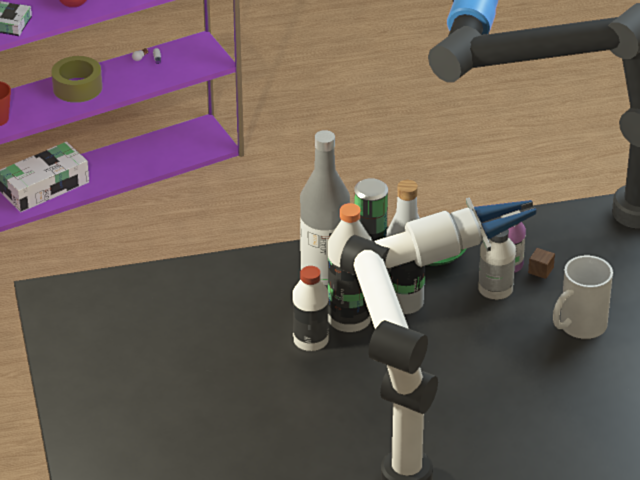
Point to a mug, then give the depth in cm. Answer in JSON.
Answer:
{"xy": [584, 297], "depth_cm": 351.4}

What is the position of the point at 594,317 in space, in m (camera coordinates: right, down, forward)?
(0.419, 0.118, 3.541)

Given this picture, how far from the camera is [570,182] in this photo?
206.86 inches

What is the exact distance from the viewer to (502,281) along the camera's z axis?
3.615 m

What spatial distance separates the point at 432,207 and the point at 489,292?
156.3cm

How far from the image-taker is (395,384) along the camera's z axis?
3.176 m

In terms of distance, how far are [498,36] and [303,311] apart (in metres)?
0.527

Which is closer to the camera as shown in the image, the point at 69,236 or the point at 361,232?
the point at 361,232

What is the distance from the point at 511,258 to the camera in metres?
3.595

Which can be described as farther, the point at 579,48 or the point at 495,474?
the point at 579,48

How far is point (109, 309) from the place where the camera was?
3.623 metres

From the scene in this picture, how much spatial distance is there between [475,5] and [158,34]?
2.166 meters

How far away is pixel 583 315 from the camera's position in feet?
11.606

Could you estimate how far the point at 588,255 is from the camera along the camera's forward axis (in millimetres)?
3718

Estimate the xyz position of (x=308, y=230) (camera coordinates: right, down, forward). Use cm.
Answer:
(-1.8, -1.5, 354.6)

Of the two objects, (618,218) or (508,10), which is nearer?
(618,218)

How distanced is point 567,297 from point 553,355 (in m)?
0.095

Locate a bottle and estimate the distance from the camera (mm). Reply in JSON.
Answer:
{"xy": [342, 282], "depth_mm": 3518}

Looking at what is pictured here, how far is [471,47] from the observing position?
358.6 centimetres
